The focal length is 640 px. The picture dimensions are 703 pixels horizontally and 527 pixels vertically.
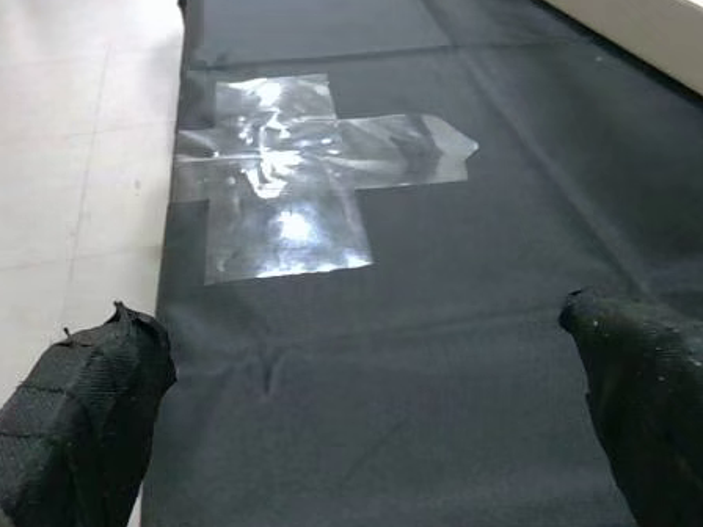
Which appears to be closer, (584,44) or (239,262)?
(239,262)

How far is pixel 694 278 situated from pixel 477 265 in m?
0.070

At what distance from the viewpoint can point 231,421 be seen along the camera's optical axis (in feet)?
0.562

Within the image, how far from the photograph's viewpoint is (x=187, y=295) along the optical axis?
0.687ft

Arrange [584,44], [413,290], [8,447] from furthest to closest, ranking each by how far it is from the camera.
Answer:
[584,44] → [413,290] → [8,447]

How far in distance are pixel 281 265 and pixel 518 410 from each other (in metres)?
0.092

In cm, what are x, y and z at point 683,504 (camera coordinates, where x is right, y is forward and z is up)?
(3.8, 7.4, -2.8)

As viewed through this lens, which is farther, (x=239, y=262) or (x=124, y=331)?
(x=239, y=262)

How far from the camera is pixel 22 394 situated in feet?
0.232

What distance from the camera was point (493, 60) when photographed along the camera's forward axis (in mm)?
346

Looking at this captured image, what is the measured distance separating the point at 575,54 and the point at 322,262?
0.705 feet

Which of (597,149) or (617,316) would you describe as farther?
(597,149)

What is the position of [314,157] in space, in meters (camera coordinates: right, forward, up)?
(-0.017, 0.273, 0.045)

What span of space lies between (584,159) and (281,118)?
0.447 ft

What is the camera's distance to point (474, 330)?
7.76 inches

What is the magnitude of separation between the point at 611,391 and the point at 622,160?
0.204m

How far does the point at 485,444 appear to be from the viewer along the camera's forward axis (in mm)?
166

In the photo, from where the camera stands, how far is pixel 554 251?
8.87 inches

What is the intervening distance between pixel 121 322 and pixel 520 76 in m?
0.290

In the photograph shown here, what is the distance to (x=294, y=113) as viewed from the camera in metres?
0.304

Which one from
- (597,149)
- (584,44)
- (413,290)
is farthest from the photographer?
(584,44)

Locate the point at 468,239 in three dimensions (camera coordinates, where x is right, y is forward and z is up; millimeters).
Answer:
(41, 231, 9)

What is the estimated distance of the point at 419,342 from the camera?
193mm
